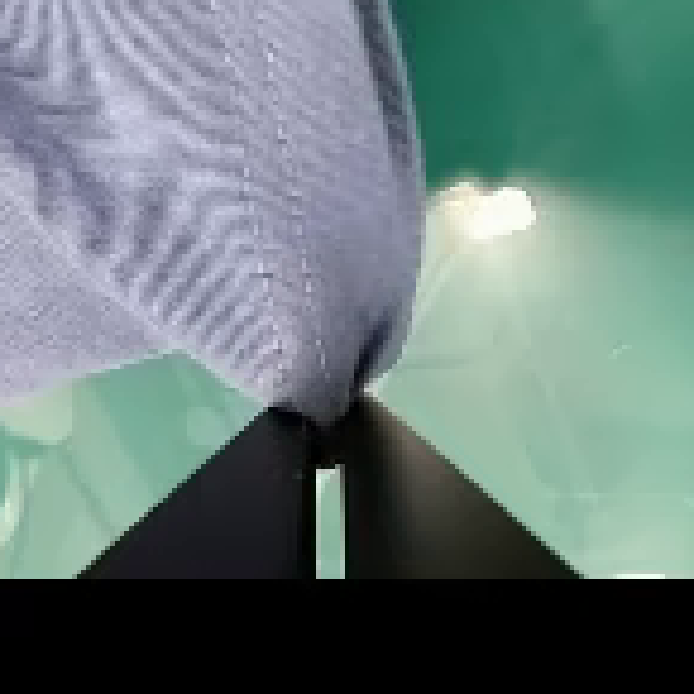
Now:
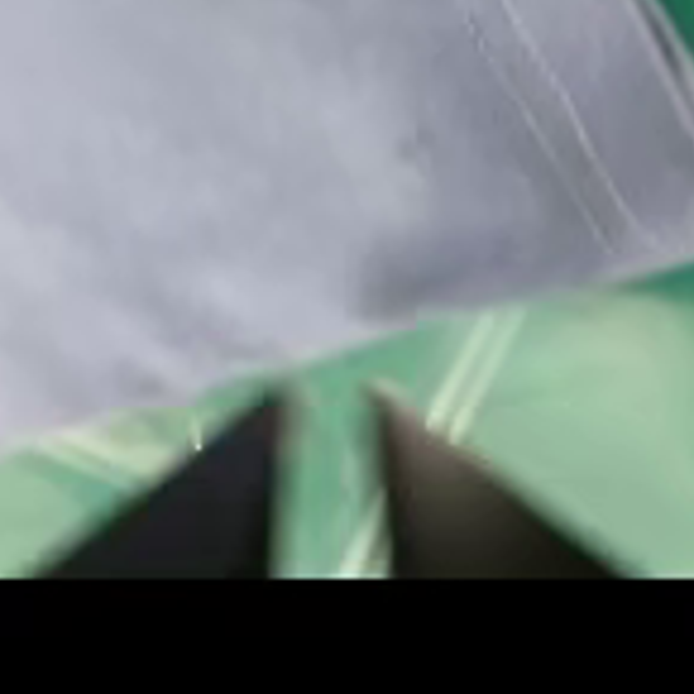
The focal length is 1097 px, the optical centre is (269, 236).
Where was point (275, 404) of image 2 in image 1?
on the gripper
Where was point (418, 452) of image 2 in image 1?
on the gripper
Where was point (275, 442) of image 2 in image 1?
on the gripper
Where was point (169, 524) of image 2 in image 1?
on the gripper
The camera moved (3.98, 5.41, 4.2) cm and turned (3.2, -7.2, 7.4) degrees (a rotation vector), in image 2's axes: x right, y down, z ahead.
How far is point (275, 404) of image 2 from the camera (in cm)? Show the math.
Match in image 1: it moves with the camera, so can't triangulate
Estimated depth ≈ 15.4 cm
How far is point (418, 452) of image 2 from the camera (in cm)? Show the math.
Match in image 1: it moves with the camera, so can't triangulate
Estimated depth ≈ 13.6 cm
